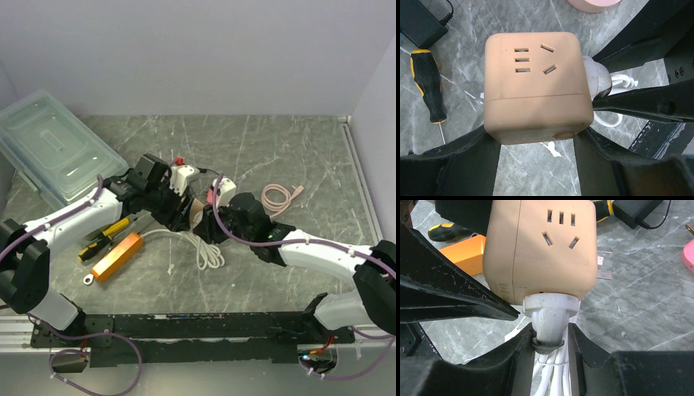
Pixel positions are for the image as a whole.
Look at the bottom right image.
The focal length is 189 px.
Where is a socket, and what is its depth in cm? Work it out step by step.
Location: (540, 247)
Opposite edges: (484, 252), (596, 252)
Size in the image = 596 - 484 = 112 px
True size ≈ 5.7 cm
Depth = focal length * true size / size in the image = 189 * 5.7 / 112 = 9.6 cm
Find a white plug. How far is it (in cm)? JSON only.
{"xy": [550, 317], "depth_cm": 10.5}
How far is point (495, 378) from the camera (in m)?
0.05
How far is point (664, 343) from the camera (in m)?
0.20
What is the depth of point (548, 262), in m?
0.09
